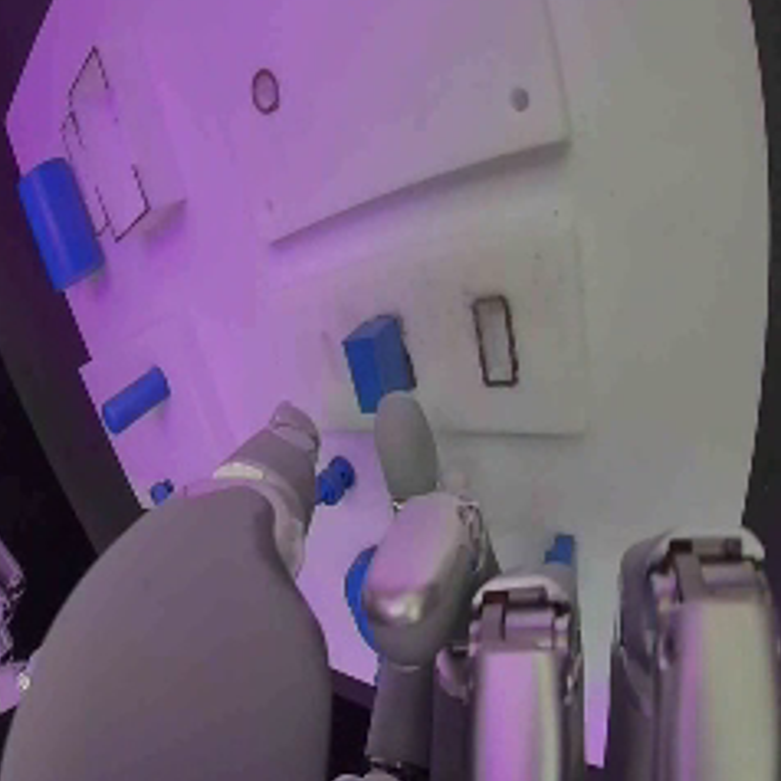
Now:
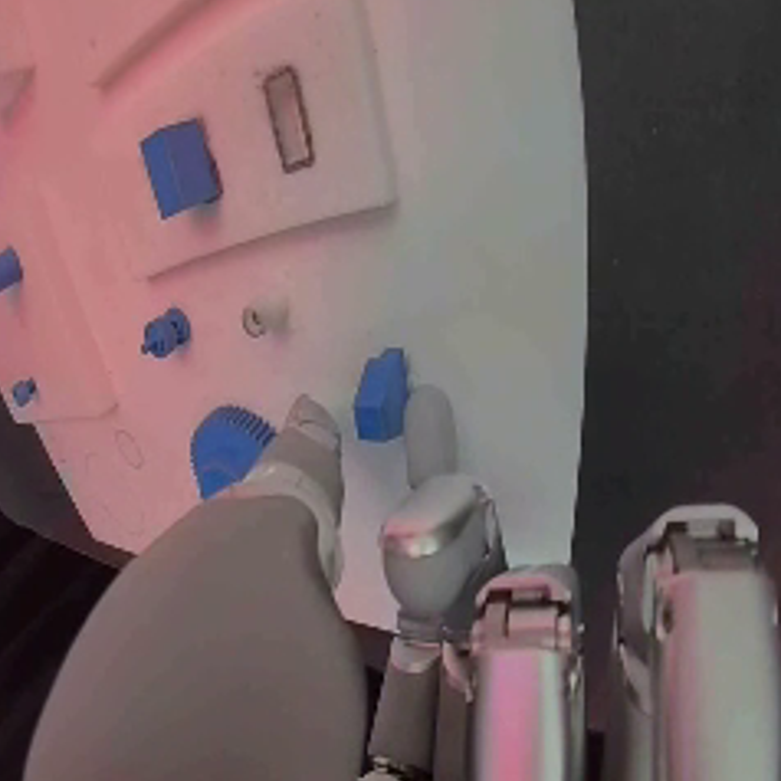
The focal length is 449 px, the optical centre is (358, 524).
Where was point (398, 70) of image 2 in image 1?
[604, 315]
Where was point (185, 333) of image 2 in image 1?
[351, 480]
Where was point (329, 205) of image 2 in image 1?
[528, 425]
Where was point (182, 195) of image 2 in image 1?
[388, 400]
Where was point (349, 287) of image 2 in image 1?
[532, 486]
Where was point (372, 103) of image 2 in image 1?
[579, 345]
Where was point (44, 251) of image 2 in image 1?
[196, 379]
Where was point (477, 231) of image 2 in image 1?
[656, 463]
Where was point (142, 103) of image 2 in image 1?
[327, 277]
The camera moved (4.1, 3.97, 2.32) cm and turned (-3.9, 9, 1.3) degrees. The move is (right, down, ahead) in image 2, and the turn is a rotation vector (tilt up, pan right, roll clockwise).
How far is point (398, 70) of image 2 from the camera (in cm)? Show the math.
In image 1: (604, 315)
Lens distortion: too large to triangulate
Estimated depth ≈ 9.7 cm
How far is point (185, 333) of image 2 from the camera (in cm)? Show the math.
In image 1: (351, 480)
Lens distortion: too large to triangulate
Estimated depth ≈ 18.1 cm
